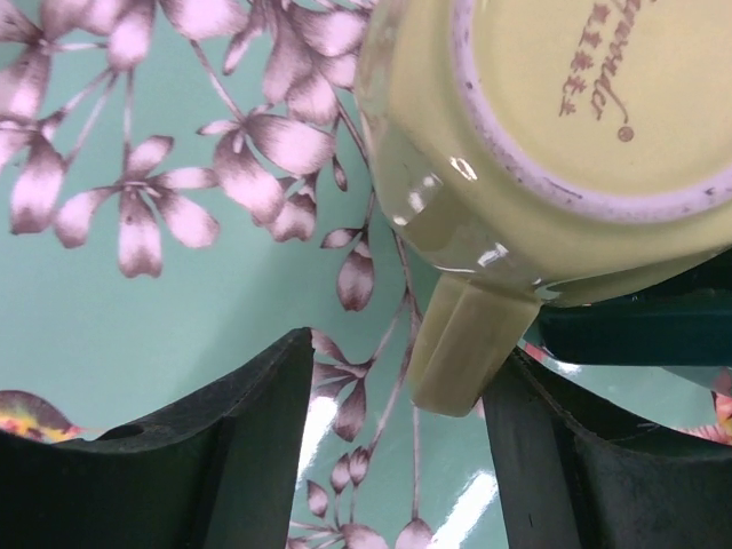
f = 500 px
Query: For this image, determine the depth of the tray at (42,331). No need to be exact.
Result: 0.19 meters
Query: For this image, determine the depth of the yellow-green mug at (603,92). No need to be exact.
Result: 0.07 meters
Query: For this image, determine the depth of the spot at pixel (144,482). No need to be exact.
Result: 0.05 meters
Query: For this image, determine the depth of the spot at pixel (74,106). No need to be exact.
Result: 0.18 meters
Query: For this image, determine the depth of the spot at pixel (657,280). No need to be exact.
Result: 0.08 meters
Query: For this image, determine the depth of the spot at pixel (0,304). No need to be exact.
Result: 0.19 meters
